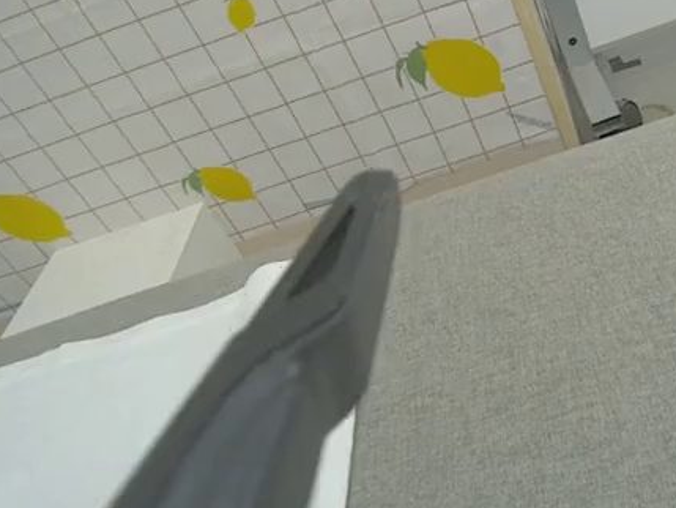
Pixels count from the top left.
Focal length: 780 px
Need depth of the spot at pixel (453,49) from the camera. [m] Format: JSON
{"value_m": 0.876}
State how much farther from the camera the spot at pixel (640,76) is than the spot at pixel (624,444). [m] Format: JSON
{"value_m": 0.799}
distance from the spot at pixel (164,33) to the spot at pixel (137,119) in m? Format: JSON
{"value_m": 0.123}
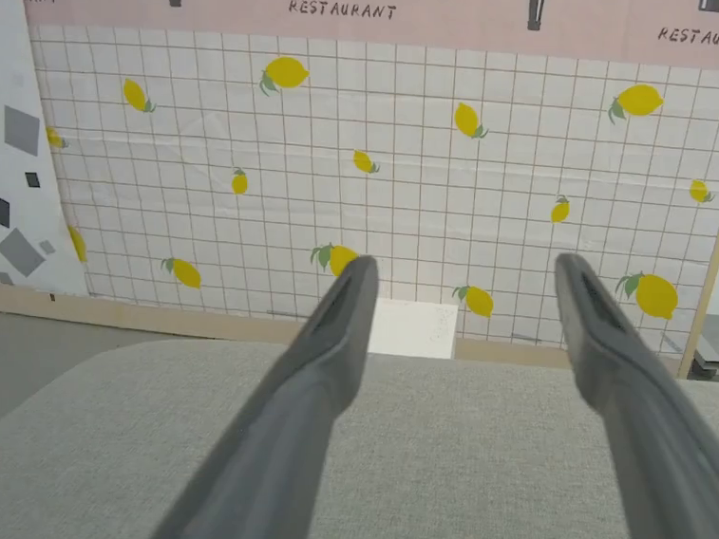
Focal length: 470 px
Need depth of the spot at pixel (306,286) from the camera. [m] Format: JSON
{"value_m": 0.994}
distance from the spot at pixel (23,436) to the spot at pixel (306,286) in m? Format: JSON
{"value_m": 0.653}
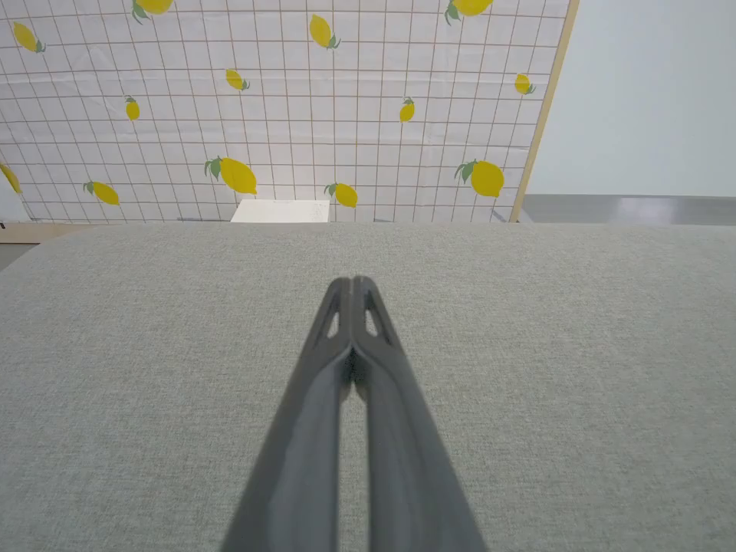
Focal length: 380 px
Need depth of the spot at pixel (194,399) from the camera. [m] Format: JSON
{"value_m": 0.228}
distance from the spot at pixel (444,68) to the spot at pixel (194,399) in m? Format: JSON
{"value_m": 0.780}
